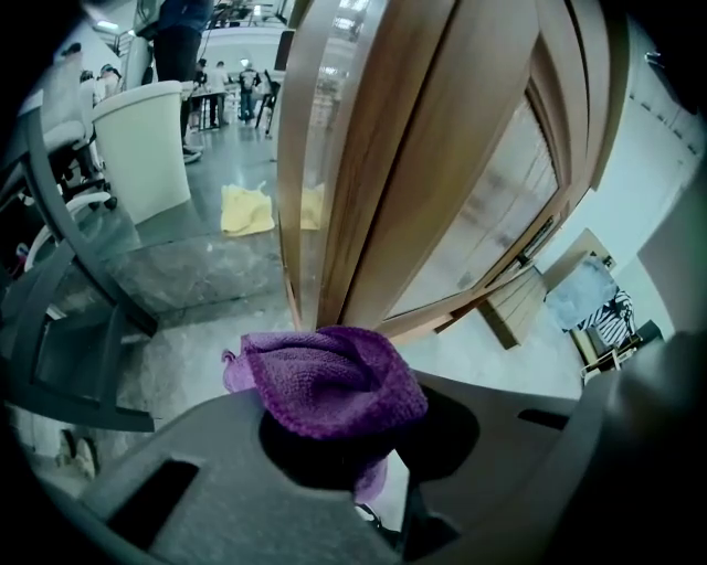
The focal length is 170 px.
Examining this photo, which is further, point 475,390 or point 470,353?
point 470,353

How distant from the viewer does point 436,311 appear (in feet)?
0.773

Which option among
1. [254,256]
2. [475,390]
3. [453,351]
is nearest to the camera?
[475,390]

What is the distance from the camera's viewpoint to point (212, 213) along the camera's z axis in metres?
0.345

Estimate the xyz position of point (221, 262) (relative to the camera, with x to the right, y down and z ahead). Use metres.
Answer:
(-0.411, -0.063, 0.411)

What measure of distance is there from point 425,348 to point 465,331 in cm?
29.8

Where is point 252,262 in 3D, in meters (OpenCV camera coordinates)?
(-0.335, -0.066, 0.465)

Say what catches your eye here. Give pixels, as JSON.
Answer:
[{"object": "bunched purple terry cloth", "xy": [331, 375]}]

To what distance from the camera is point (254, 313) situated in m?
0.547

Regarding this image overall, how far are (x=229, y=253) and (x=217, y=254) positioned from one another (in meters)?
0.036

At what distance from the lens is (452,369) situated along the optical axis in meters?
0.638

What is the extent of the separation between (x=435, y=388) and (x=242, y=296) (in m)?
0.680

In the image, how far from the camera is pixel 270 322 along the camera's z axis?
0.549 metres

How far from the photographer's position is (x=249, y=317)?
53.4 centimetres

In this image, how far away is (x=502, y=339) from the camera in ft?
2.566

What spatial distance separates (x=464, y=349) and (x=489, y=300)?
35.2cm

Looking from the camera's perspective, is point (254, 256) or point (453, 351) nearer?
point (254, 256)

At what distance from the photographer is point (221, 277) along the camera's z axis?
0.448 metres
